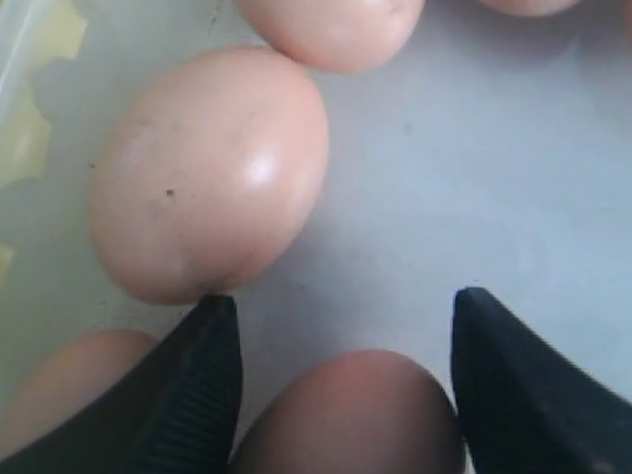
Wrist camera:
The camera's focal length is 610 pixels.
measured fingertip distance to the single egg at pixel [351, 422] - 2.4 centimeters
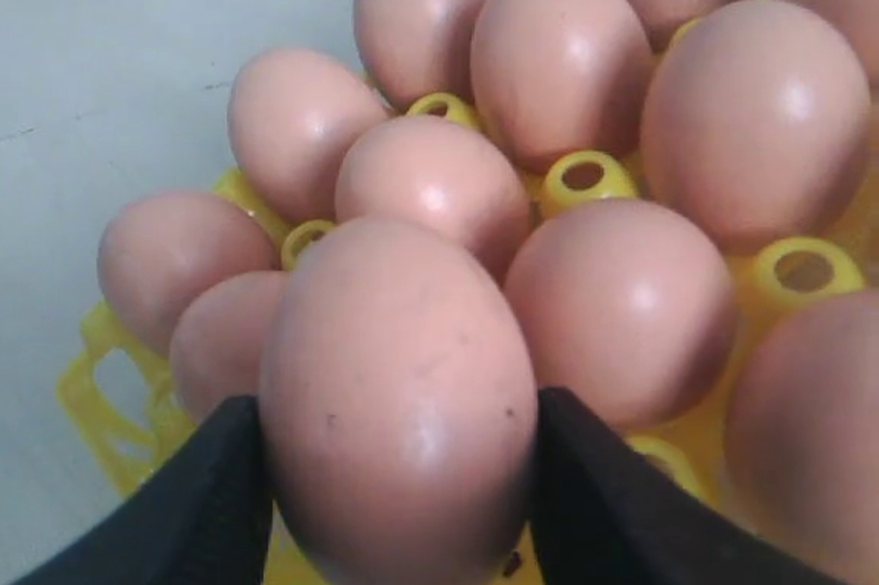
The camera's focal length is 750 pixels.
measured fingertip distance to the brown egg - 2.9 centimeters
